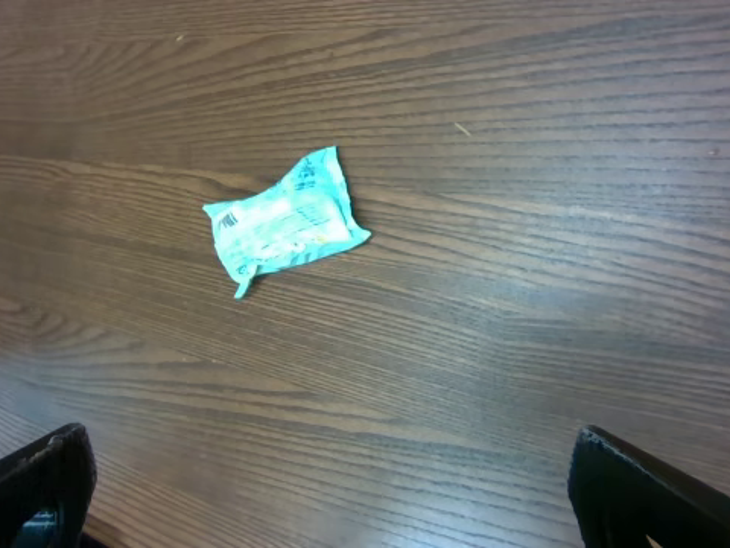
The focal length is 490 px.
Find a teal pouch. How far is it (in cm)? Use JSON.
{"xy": [280, 229], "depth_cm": 36.3}
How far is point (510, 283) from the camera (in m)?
0.329
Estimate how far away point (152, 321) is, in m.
0.461
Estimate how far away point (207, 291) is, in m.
0.435
